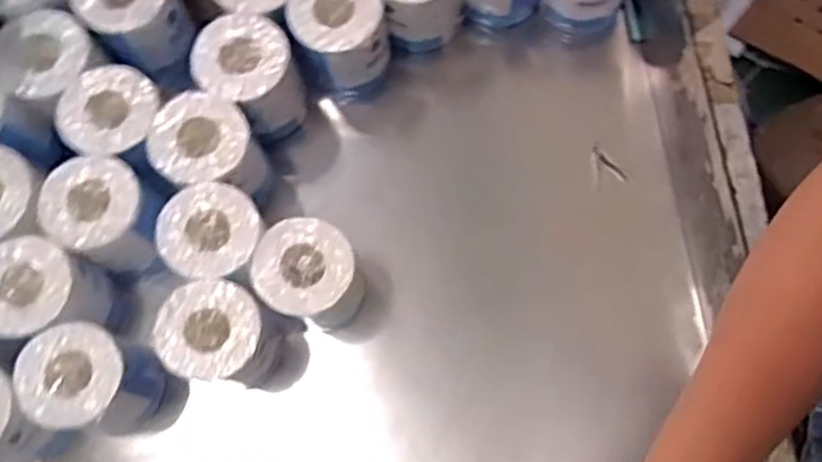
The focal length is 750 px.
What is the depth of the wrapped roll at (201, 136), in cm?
78.4
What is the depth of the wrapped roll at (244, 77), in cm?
81.2
